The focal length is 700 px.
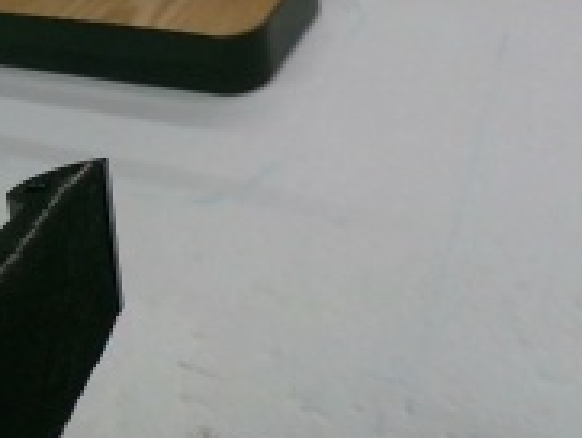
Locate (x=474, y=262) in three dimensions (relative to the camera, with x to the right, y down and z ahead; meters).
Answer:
(0.059, 0.014, 0.224)

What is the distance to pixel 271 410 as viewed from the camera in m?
0.193

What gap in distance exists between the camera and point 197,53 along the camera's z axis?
296 millimetres

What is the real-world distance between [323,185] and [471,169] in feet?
0.181

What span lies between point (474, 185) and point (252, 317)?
95mm

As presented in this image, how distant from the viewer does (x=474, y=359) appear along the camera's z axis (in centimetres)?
19.8

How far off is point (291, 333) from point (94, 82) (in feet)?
0.582

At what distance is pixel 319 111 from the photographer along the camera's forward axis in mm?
293

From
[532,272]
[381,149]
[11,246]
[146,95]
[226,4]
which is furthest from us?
[226,4]

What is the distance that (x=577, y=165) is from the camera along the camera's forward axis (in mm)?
253

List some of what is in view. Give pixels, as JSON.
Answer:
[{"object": "tray", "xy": [114, 11]}]

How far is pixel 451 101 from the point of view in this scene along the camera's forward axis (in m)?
0.289

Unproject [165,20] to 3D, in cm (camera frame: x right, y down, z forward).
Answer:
(-6.2, -9.9, 34.5)

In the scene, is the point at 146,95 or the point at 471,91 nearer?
the point at 471,91

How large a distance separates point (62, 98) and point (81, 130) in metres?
0.031

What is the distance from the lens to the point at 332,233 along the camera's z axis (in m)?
0.240

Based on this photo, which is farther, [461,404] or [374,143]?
[374,143]

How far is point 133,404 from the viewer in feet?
0.654
